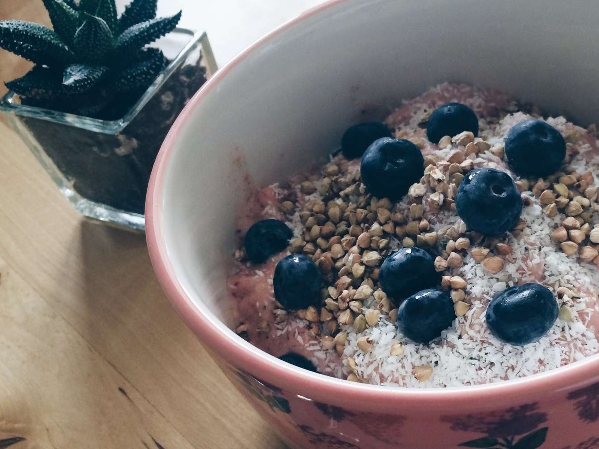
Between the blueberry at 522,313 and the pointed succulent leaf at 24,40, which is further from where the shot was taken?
I'd go with the pointed succulent leaf.
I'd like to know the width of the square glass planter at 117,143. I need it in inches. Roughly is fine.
Roughly 2 inches.
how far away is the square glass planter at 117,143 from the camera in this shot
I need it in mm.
Close to 262 millimetres.
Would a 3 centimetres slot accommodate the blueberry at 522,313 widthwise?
Yes.
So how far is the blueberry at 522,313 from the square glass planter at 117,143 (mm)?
About 130 millimetres.
